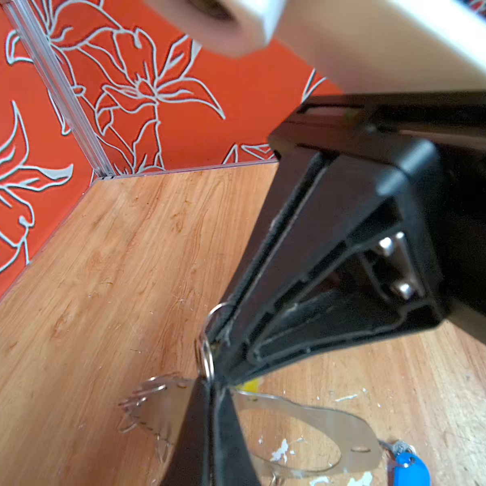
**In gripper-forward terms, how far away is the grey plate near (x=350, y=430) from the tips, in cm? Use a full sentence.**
The grey plate near (x=350, y=430) lies ahead of the gripper tips, along the gripper axis, by 7.7 cm.

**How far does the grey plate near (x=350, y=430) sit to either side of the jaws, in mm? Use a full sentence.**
The left/right gap between the gripper fingers and the grey plate near (x=350, y=430) measures 124 mm to the right.

